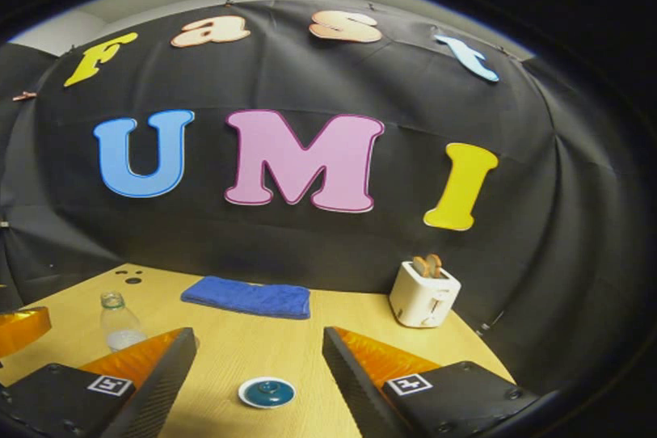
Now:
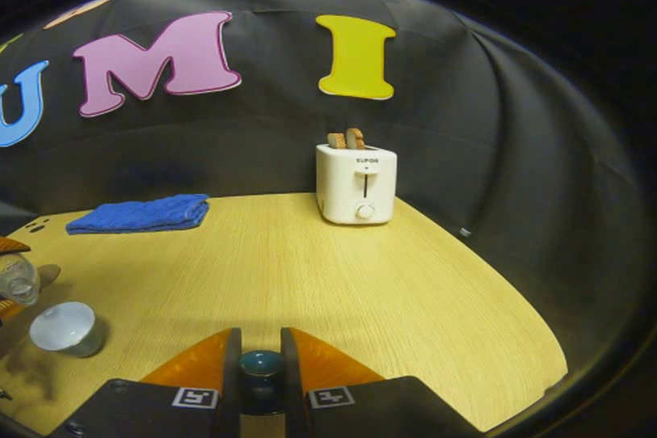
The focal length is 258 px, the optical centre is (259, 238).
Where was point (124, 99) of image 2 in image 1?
[272, 197]
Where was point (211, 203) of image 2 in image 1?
[311, 295]
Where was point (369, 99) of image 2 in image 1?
[453, 230]
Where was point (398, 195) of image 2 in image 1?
[451, 308]
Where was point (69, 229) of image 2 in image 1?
[184, 297]
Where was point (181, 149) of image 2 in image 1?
[300, 248]
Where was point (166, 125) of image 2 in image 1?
[295, 227]
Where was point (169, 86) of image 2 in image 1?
[315, 198]
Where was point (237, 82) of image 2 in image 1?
[369, 207]
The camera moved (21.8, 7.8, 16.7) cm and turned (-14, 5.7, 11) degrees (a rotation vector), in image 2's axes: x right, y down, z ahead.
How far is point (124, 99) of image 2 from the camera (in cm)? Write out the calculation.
Same point in image 1: (272, 197)
Lens distortion: too large to triangulate
Estimated depth ≈ 44.7 cm
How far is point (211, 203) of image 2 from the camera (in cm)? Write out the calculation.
Same point in image 1: (311, 295)
Lens distortion: too large to triangulate
Estimated depth ≈ 65.2 cm
